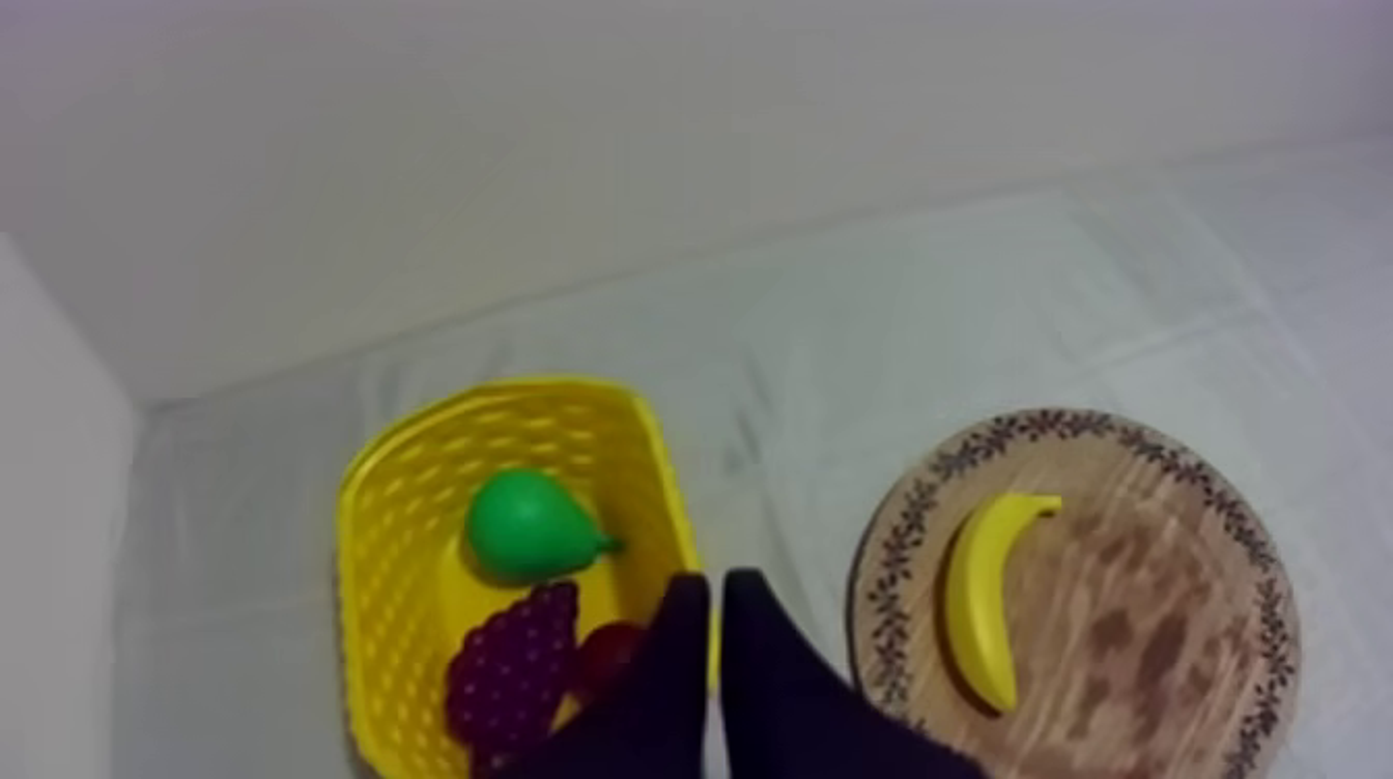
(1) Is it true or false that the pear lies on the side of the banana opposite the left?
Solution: false
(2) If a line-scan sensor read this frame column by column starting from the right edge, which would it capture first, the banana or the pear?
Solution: the banana
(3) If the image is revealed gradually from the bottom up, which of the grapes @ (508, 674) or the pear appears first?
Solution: the grapes
